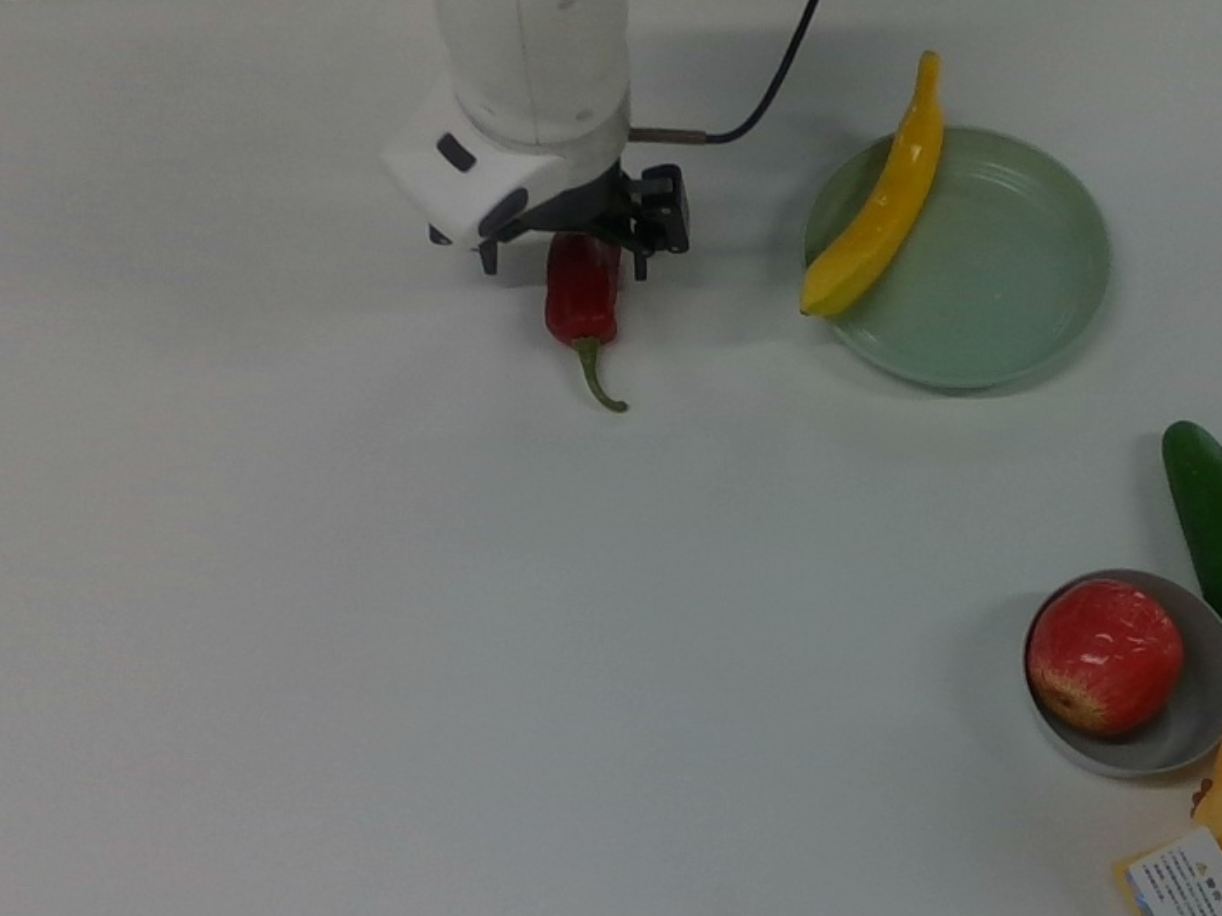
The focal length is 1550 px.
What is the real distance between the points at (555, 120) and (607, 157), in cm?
5.8
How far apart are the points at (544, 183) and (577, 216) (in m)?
0.06
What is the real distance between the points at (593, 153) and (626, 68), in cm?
4.5
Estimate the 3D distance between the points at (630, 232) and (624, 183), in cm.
3.8
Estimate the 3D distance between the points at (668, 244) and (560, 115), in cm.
18.9
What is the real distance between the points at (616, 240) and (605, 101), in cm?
16.4
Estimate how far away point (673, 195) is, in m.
0.88
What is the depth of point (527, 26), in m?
0.67
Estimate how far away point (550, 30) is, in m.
0.67
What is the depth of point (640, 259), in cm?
94.7
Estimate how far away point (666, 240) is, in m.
0.92
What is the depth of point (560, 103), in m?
0.73
